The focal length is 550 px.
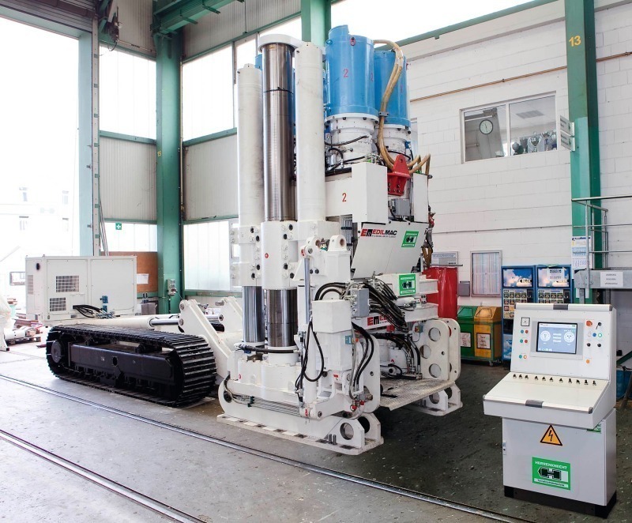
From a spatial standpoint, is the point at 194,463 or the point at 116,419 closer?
the point at 194,463

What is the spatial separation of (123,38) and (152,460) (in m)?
13.2

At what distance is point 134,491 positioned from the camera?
4.15 meters

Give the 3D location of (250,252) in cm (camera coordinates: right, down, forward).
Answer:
(-69, -10, 582)

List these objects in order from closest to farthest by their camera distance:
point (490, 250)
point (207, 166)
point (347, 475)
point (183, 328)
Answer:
1. point (347, 475)
2. point (183, 328)
3. point (490, 250)
4. point (207, 166)

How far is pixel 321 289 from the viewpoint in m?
4.91

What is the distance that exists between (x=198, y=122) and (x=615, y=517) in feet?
46.3

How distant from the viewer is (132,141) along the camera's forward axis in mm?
15195

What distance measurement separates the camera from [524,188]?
884 cm

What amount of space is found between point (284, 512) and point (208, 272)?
1169 centimetres

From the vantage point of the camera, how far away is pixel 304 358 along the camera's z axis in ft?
16.3

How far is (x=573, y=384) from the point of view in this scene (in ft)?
12.3

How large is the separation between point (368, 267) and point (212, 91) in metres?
11.1

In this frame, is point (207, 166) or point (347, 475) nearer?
point (347, 475)

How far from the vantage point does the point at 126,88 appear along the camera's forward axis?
50.0 ft

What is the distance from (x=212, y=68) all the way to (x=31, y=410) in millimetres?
10979

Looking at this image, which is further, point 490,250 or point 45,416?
point 490,250

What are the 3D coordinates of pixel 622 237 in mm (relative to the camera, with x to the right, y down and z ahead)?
(4365, -344, 7875)

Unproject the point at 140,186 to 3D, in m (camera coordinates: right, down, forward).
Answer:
(-4.90, -2.08, 15.38)

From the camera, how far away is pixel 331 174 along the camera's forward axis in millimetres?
5461

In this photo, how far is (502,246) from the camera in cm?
905

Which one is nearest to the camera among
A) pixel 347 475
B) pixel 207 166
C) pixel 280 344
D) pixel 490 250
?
pixel 347 475

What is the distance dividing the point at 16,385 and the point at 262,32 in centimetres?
973
